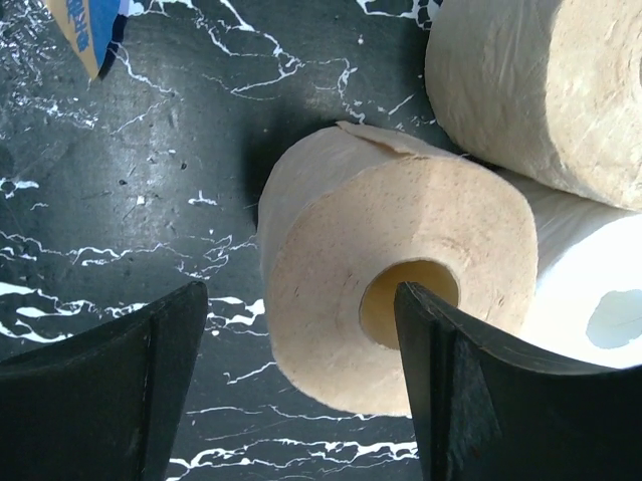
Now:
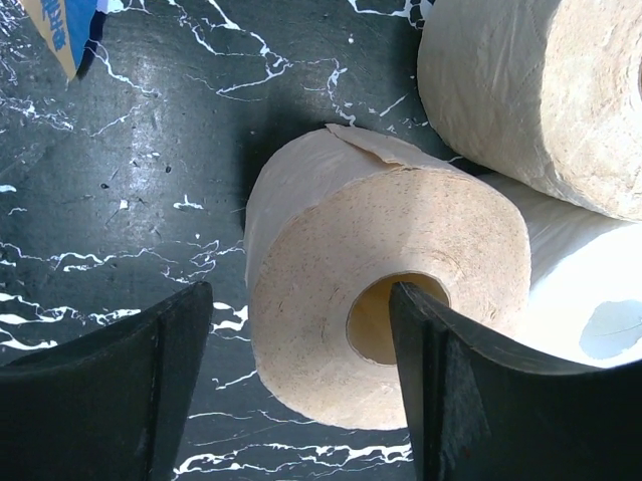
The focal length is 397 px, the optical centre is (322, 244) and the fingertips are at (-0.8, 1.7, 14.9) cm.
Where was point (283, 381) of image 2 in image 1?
[298, 365]
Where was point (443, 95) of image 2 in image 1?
[451, 92]
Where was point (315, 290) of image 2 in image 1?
[330, 275]
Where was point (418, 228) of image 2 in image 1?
[429, 216]
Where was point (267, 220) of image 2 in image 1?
[283, 209]
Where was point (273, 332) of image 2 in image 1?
[289, 317]
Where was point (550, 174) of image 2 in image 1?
[555, 164]
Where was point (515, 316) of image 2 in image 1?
[523, 304]
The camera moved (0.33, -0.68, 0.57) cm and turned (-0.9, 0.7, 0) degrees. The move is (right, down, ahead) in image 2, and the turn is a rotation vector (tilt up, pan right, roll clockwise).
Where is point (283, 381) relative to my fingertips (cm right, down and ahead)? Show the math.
Match in image 1: (298, 365)
Lens distortion: small
Corrected for the turn = (298, 365) rotated by (0.9, -0.7, 0) degrees = (293, 358)
Disparity in y = 358 − 381 = -23 px
Pixels from centre = 358 − 244 = 114 px
Depth = (focal length × move down − pixels from centre × move ahead) / disparity = (397 × (-0.68) − 114 × 0.57) / (-23) = (-269.96 − 64.98) / (-23) = -334.94 / (-23) = 14.6 cm
Right of the camera = (x − centre x) × depth / focal length = (283 − 322) × 14.6 / 397 = -1.4 cm
Down from the camera = (y − centre y) × depth / focal length = (381 − 244) × 14.6 / 397 = 5.0 cm
From the fingertips = (right, down, depth) − fingertips = (-1.4, 5.0, 14.6) − (-0.8, 1.7, 14.9) = (-0.6, 3.3, -0.3) cm
Between the fingers? no
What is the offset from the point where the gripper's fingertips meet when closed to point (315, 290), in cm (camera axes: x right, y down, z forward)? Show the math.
Match in image 1: (330, 275)
Lens distortion: small
Corrected for the turn = (330, 275) rotated by (0.9, -0.7, 0) degrees = (325, 269)
Disparity in y = 269 − 290 = -21 px
Pixels from centre = 269 − 244 = 25 px
Depth = (focal length × move down − pixels from centre × move ahead) / disparity = (397 × (-0.68) − 25 × 0.57) / (-21) = (-269.96 − 14.25) / (-21) = -284.21 / (-21) = 13.5 cm
Right of the camera = (x − centre x) × depth / focal length = (315 − 322) × 13.5 / 397 = -0.2 cm
Down from the camera = (y − centre y) × depth / focal length = (290 − 244) × 13.5 / 397 = 1.6 cm
From the fingertips = (right, down, depth) − fingertips = (-0.2, 1.6, 13.5) − (-0.8, 1.7, 14.9) = (0.6, -0.1, -1.4) cm
Between the fingers? maybe
